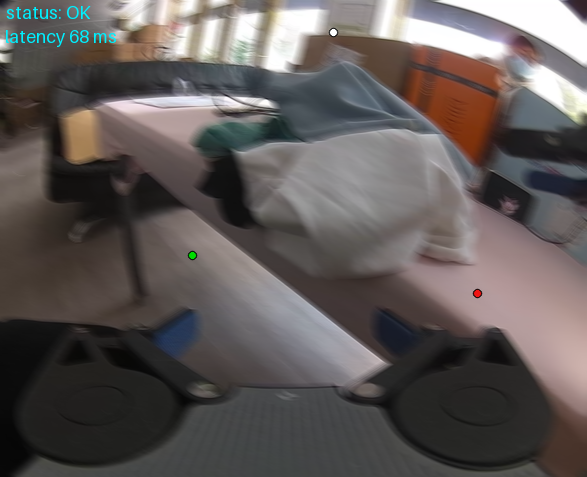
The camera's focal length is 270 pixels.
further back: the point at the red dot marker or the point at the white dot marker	the point at the white dot marker
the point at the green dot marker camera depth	128.1 cm
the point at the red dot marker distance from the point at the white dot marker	228.4 cm
